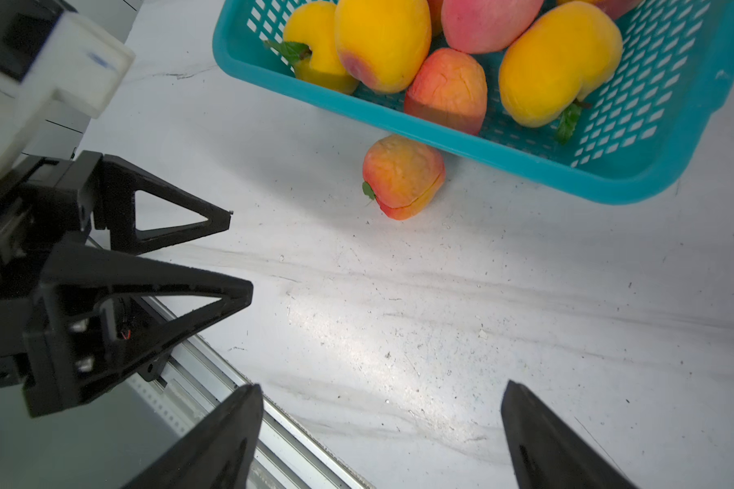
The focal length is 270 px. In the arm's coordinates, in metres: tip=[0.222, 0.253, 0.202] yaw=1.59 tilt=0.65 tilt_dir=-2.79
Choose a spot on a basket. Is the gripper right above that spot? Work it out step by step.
Basket: pixel (626, 153)
Where the gripper would land: (428, 327)
Offset right in the picture ≈ 0.137 m
Offset up in the picture ≈ 0.118 m
Picture right, in the arm's axes = (cos(yaw), sin(yaw)) = (cos(1.59), sin(1.59)) = (-0.019, 1.000)
Picture up, in the arm's axes = (-sin(yaw), cos(yaw)) = (-1.000, -0.019)
Move = offset right × picture right + offset up × picture up = 0.137 × (-0.019, 1.000) + 0.118 × (-1.000, -0.019) = (-0.121, 0.135) m
Goal = tip + move = (0.222, 0.253) + (-0.121, 0.135) = (0.101, 0.388) m
Length of the move = √((-0.121)² + 0.135²) = 0.181 m
Lined up (within 0.02 m)? 0.181 ≥ 0.02, so no
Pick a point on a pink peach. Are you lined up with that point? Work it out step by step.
Pink peach: pixel (447, 90)
Where the gripper would land: (428, 327)
Offset right in the picture ≈ 0.025 m
Offset up in the picture ≈ 0.184 m
Picture right, in the arm's axes = (cos(yaw), sin(yaw)) = (cos(1.59), sin(1.59)) = (-0.019, 1.000)
Picture up, in the arm's axes = (-sin(yaw), cos(yaw)) = (-1.000, -0.019)
Move = offset right × picture right + offset up × picture up = 0.025 × (-0.019, 1.000) + 0.184 × (-1.000, -0.019) = (-0.184, 0.022) m
Goal = tip + move = (0.222, 0.253) + (-0.184, 0.022) = (0.038, 0.275) m
Length of the move = √((-0.184)² + 0.022²) = 0.185 m
Lined up (within 0.02 m)? 0.185 ≥ 0.02, so no
